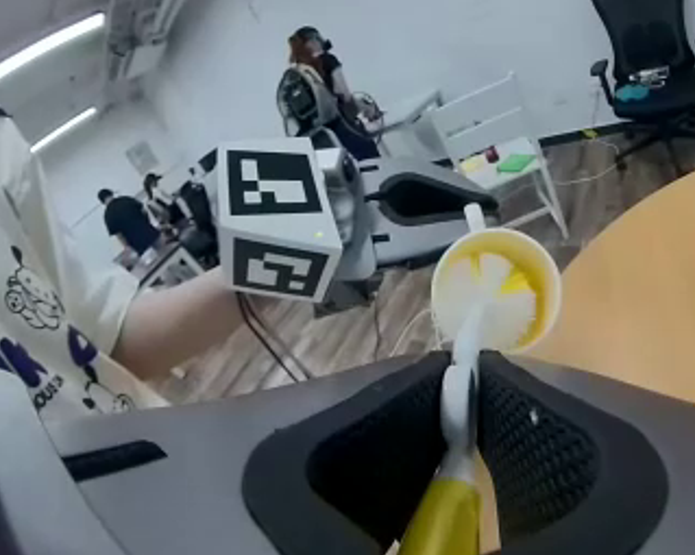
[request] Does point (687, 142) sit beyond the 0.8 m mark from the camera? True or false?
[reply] True
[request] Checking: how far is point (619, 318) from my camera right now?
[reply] 0.31 m
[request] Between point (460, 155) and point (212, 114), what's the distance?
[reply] 4.44 m
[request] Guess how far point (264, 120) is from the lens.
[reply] 3.74 m
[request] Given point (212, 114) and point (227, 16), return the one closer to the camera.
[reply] Point (227, 16)
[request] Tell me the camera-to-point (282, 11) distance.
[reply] 2.51 m
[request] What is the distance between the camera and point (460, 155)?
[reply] 1.20 m
